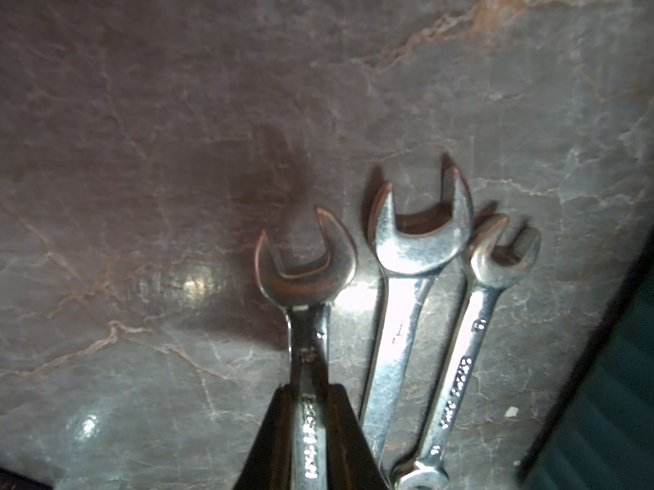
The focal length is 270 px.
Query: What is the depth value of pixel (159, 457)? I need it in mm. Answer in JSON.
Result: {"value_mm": 121}
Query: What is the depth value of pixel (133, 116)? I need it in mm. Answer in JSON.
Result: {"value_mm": 72}
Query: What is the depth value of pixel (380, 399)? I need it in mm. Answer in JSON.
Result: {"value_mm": 124}
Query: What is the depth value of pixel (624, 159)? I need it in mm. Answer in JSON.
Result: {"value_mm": 102}
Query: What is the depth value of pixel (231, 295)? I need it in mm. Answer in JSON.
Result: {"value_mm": 97}
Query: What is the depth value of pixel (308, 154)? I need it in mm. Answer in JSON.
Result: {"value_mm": 83}
